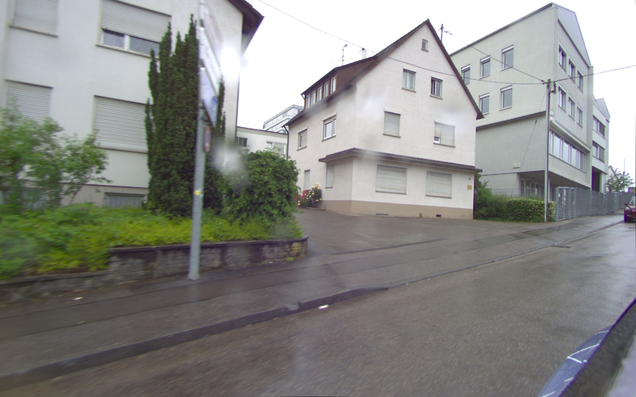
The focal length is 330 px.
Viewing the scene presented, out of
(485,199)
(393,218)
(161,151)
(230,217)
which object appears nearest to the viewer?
(230,217)

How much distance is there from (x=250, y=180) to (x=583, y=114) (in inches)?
1509

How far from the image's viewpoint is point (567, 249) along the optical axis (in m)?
9.78

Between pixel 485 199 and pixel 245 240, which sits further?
pixel 485 199

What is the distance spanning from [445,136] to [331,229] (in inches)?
494

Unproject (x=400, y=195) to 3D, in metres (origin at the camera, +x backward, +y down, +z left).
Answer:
(-19.18, 0.03, -5.08)

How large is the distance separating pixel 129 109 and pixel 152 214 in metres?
4.25

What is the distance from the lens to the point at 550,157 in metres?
23.3

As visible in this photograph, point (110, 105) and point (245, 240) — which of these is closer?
point (245, 240)

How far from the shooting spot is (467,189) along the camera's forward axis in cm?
2154

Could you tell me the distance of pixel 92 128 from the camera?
9204 millimetres

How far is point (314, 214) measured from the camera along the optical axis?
16.1 meters

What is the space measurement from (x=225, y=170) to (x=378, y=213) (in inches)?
503

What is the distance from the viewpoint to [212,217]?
7.15m

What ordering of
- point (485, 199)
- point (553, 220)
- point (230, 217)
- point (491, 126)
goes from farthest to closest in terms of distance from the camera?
point (491, 126) → point (485, 199) → point (553, 220) → point (230, 217)

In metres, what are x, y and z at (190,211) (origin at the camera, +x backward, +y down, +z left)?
(-7.74, 0.38, 2.90)

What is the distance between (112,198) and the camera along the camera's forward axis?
9447 mm

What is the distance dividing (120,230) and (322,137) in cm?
1721

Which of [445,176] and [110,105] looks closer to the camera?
[110,105]

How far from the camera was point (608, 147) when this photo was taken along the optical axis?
1934 inches

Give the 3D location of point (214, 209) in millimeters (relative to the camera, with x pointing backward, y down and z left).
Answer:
(-8257, 351, 2495)

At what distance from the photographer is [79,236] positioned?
4998mm

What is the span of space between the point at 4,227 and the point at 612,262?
12.2 m
